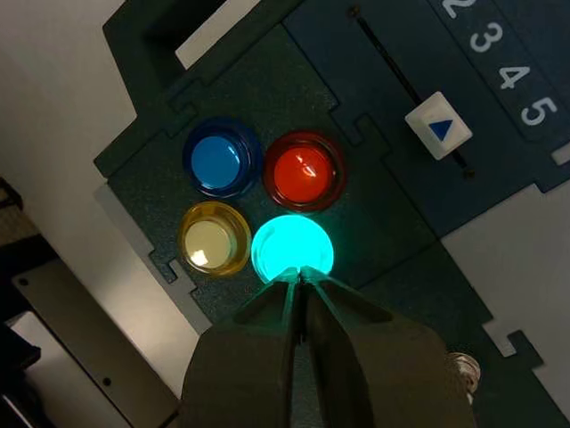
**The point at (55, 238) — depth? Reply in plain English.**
It's 0.281 m away.

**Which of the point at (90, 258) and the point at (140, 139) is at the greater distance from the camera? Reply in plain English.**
The point at (90, 258), it's more distant.

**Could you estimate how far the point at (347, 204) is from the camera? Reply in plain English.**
That's 0.146 m.

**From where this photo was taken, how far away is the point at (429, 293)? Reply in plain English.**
Close to 0.147 m.

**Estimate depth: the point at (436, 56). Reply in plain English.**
It's 0.129 m away.

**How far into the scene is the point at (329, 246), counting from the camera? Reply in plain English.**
I'd estimate 0.149 m.

